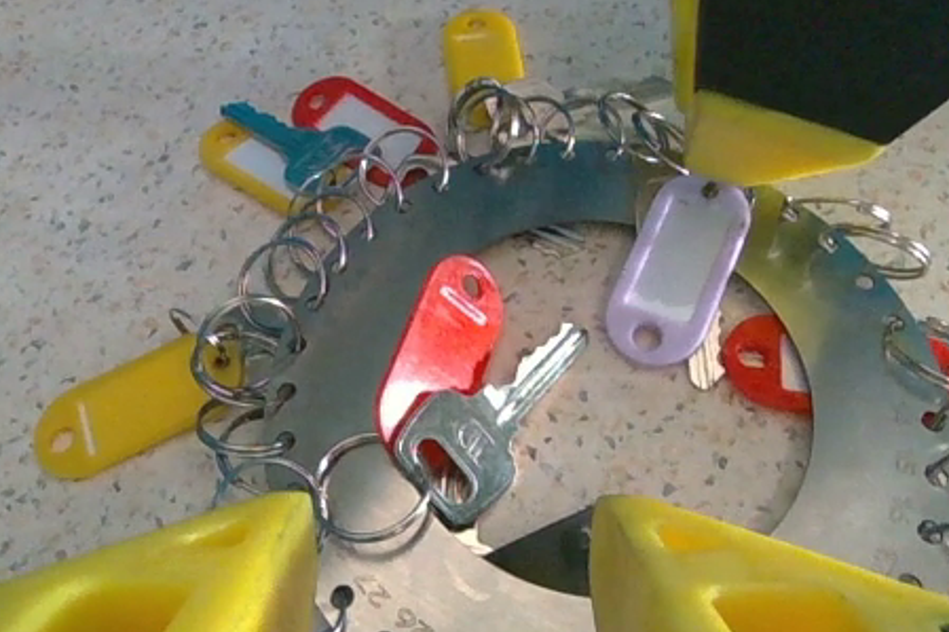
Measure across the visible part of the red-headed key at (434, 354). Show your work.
Actual size: about 2.0 cm
Endpoints: (400, 340), (483, 376)
Apparent size = sqrt((483 - 400)^2 + (376 - 340)^2) = 90 px
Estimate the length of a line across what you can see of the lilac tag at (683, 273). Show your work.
Actual size: about 2.2 cm
Endpoints: (630, 251), (723, 290)
Apparent size = sqrt((723 - 630)^2 + (290 - 251)^2) = 101 px
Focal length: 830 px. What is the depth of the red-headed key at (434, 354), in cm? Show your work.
Distance = focal length * actual size / apparent size = 830 * 2.0 / 90 = 18.4 cm
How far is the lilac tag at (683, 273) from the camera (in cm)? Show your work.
Distance = focal length * actual size / apparent size = 830 * 2.2 / 101 = 18.1 cm
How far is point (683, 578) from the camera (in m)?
0.069
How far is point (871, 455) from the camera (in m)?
0.158
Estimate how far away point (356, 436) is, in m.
0.166
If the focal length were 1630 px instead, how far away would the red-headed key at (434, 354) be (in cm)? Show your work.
Distance = focal length * actual size / apparent size = 1630 * 2.0 / 90 = 36.2 cm
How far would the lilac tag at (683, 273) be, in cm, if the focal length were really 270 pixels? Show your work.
Distance = focal length * actual size / apparent size = 270 * 2.2 / 101 = 5.9 cm
